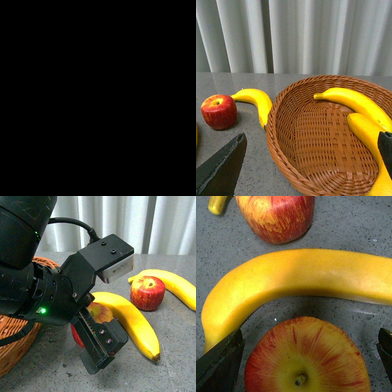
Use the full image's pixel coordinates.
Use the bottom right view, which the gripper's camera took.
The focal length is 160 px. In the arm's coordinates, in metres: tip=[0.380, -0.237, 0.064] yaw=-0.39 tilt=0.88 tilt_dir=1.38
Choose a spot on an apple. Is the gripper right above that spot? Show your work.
Apple: at (305, 359)
Going straight down, the gripper lands at: (307, 330)
Gap right in the image: about 0.001 m
Gap up in the image: about -0.016 m
Image right, in the arm's axes = (cos(yaw), sin(yaw)) = (cos(-0.39), sin(-0.39)) = (0.925, -0.380)
Image up, in the arm's axes = (-sin(yaw), cos(yaw)) = (0.380, 0.925)
Move = gap right * image right + gap up * image up = 0.001 * (0.925, -0.380) + (-0.016) * (0.380, 0.925) = (-0.005, -0.015) m
Goal = tip + move = (0.380, -0.237) + (-0.005, -0.015) = (0.375, -0.252) m
Distance to move = sqrt((-0.005)^2 + (-0.015)^2) = 0.016 m
Lined up (within 0.02 m)? 0.016 < 0.02, so yes
